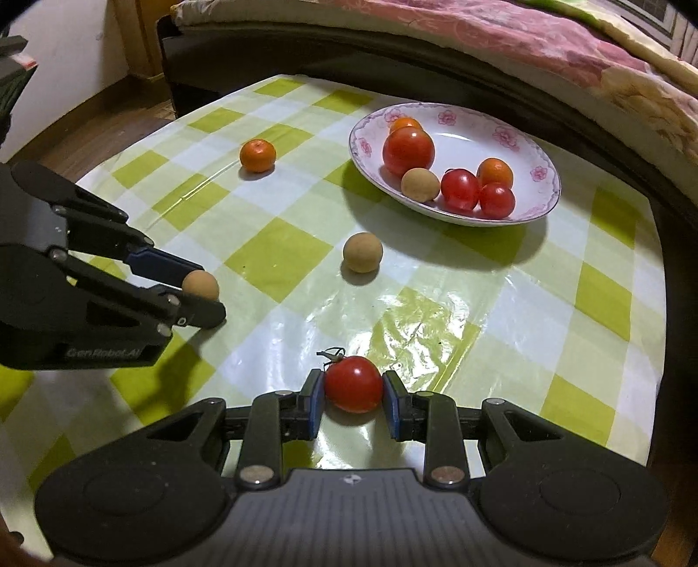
Input: How far apart, point to point, are the surface at (x=100, y=179) and the surface at (x=535, y=339)? Round it.
Output: 17 in
Input: What's the straight distance from the surface at (x=580, y=231) over to the surface at (x=459, y=72)? Round it.
Output: 9 in
Input: Say the depth of the surface at (x=122, y=370). Round it.
Output: 7 in
